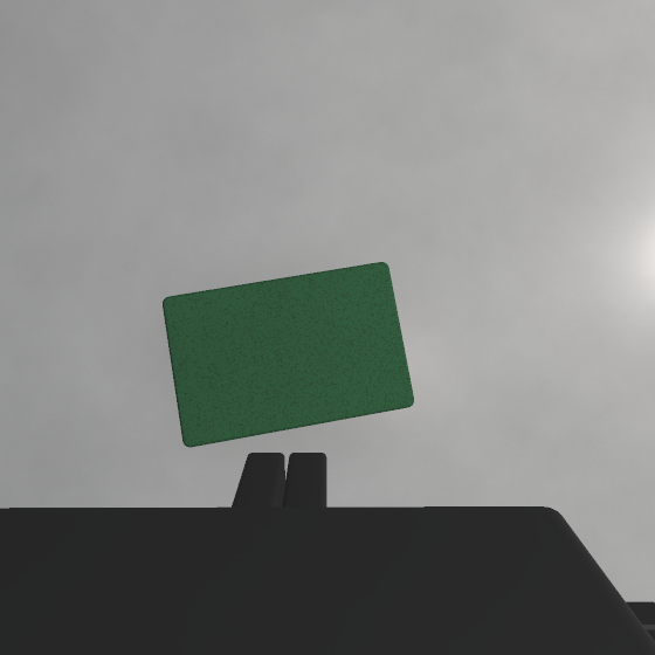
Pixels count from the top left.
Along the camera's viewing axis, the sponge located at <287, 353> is 247 mm out.
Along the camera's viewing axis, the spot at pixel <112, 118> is 285 mm out.
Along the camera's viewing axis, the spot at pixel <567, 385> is 283 mm out.
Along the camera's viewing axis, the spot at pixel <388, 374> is 249 mm out.
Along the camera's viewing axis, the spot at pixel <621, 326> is 288 mm out.
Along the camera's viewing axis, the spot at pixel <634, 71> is 304 mm out.
